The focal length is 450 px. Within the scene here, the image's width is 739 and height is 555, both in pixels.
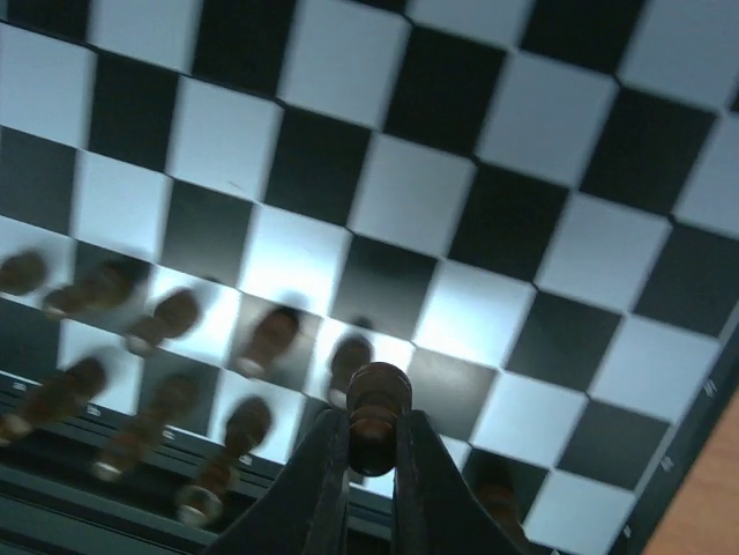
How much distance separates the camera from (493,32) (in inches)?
5.08

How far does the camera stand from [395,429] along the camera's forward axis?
9.1 centimetres

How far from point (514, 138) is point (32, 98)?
0.514 feet

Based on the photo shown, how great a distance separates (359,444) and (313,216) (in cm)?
8.1

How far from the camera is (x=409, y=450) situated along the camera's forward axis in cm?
7.1

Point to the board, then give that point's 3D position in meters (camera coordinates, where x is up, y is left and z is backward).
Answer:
[404, 195], at (0.026, -0.011, -0.143)

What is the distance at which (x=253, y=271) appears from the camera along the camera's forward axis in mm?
155

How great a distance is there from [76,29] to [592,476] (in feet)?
0.759

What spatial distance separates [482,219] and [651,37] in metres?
0.068

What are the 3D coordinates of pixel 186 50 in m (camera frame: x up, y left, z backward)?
(0.070, 0.057, -0.139)

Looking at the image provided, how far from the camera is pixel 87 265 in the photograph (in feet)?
0.529

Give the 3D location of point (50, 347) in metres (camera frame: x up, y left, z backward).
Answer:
(-0.027, 0.123, -0.172)

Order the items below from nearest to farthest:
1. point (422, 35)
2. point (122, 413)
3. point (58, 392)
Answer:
point (422, 35) → point (58, 392) → point (122, 413)

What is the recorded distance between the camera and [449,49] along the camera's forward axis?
0.131 meters

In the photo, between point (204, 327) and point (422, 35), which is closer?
point (422, 35)

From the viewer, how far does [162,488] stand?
199mm

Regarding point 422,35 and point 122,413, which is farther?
point 122,413

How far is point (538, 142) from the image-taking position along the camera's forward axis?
0.136 metres
